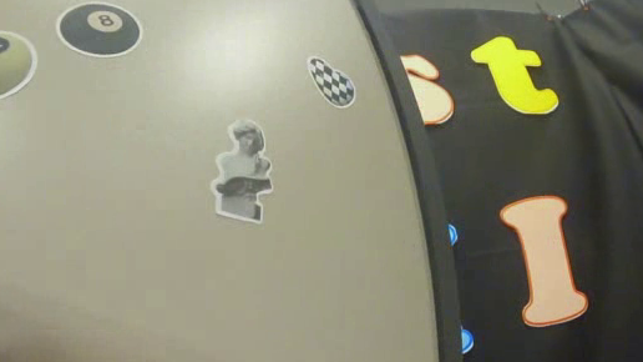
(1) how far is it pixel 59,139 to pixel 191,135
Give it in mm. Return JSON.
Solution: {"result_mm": 64}
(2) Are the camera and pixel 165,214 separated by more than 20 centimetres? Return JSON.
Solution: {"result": false}
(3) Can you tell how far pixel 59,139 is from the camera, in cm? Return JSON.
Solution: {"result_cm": 13.7}
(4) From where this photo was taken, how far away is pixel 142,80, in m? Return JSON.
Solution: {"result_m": 0.176}
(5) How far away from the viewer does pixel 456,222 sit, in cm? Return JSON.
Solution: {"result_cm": 75.6}
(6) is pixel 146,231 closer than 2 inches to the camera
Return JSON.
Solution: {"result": false}
